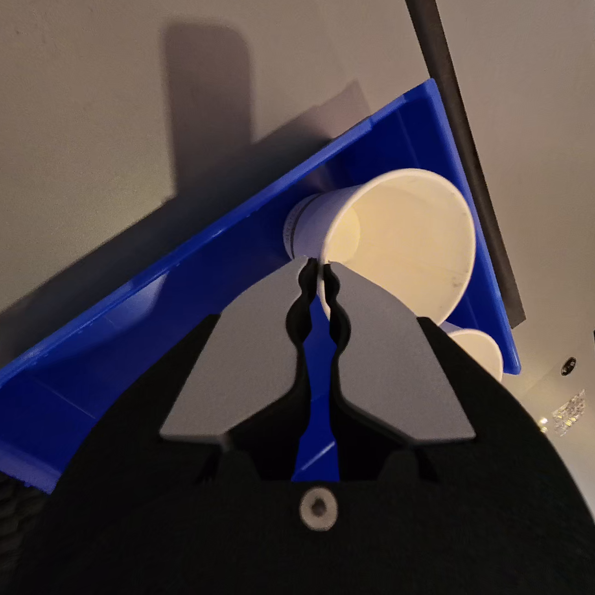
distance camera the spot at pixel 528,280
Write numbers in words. thirty-five centimetres
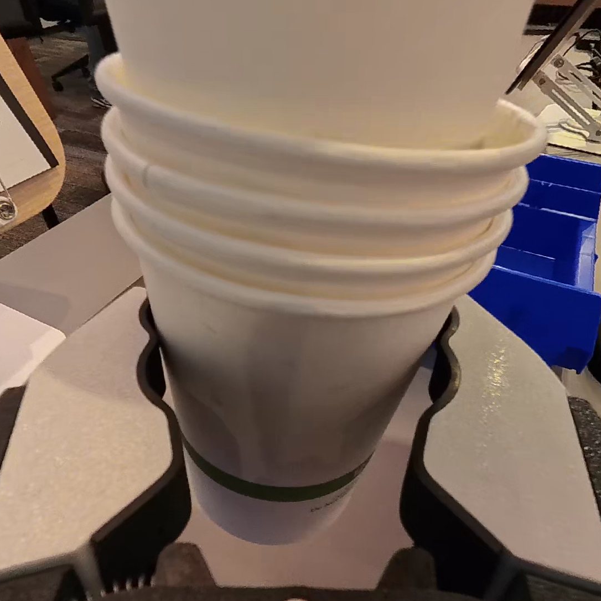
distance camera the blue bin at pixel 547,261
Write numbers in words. forty-eight centimetres
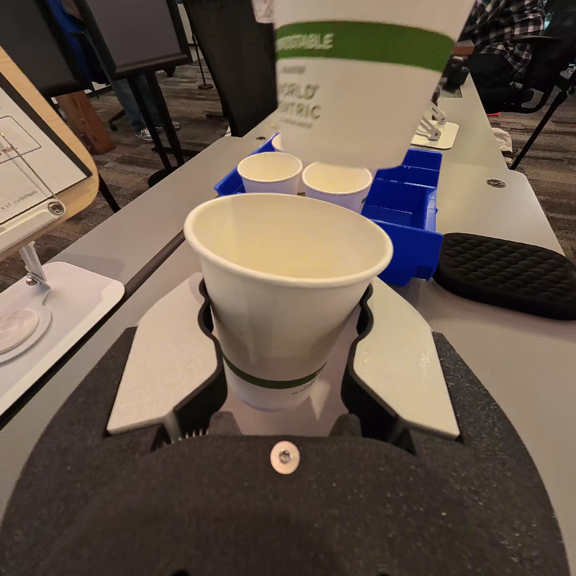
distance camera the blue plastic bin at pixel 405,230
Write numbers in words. twenty-six centimetres
